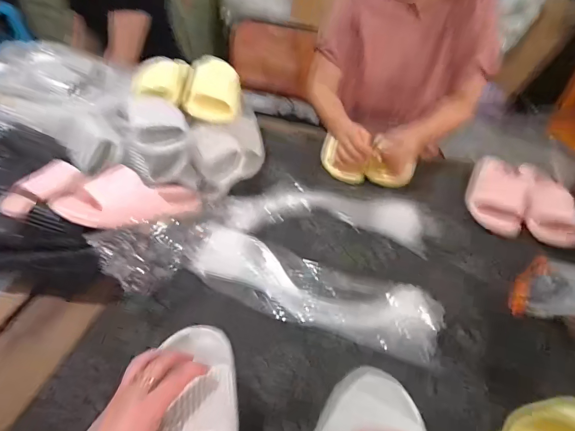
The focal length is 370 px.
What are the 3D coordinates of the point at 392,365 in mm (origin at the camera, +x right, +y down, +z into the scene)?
(156, 221, 541)

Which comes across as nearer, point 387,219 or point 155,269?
point 155,269

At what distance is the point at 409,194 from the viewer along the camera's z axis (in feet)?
2.910

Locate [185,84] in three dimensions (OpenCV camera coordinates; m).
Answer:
(-0.227, -0.290, 0.812)

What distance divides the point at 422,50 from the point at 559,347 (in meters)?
0.735

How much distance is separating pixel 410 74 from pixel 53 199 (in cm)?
88.2

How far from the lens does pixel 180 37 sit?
1.313 meters

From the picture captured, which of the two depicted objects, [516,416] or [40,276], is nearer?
[516,416]

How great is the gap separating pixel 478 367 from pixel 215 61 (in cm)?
83.2

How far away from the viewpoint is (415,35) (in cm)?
92.7

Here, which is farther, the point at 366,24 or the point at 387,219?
the point at 366,24

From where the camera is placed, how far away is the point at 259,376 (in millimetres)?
519

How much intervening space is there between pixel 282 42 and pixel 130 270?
74.77 inches

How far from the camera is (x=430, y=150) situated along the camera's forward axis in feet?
3.438

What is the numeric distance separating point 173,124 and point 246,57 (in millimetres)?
1615

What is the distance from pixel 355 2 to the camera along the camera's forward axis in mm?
939

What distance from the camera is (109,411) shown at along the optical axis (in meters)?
0.360

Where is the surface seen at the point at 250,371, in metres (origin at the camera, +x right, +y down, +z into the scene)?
(-0.053, 0.223, 0.522)

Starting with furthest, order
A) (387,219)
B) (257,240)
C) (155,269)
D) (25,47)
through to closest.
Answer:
(25,47)
(387,219)
(257,240)
(155,269)

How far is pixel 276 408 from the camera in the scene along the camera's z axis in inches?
19.41

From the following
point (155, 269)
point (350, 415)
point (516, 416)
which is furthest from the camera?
point (155, 269)

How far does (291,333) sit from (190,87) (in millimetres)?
573

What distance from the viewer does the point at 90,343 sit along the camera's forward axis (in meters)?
0.526
